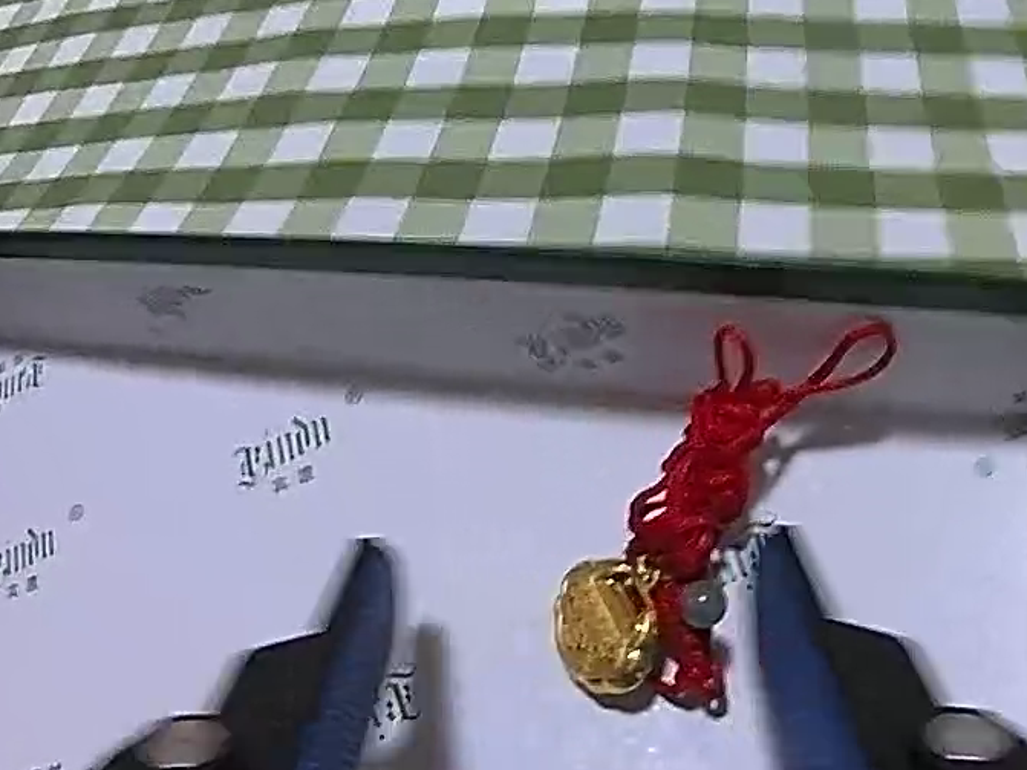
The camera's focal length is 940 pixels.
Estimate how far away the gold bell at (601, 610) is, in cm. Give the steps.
Physical size ≈ 2.1 cm
Opposite edges: (595, 559), (614, 704)
Size in the image = √((614 − 595)² + (704 − 559)²) = 146 px
Distance from the camera = focal length × physical size / size in the image = 940 × 2.1 / 146 = 13.5 cm
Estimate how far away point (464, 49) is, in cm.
24.2
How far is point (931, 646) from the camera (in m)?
0.126
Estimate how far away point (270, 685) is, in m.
0.087
